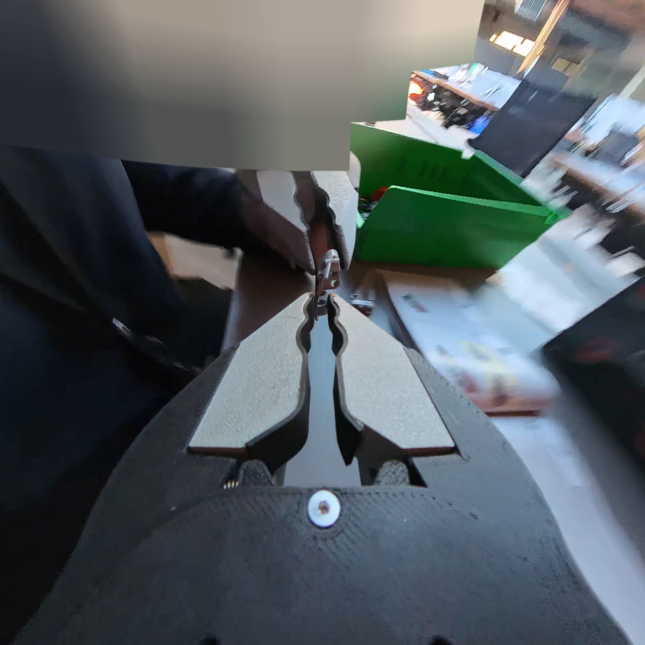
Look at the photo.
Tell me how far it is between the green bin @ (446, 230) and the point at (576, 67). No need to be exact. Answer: About 769 cm, straight-line.
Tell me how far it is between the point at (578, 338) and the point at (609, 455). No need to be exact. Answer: About 11 cm, straight-line.
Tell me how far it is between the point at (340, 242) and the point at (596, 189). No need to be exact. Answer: About 244 cm, straight-line.
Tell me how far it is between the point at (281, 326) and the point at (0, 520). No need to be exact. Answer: About 21 cm, straight-line.
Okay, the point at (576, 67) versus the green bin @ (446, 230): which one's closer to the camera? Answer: The green bin @ (446, 230) is nearer.
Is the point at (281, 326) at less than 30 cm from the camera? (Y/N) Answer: Y
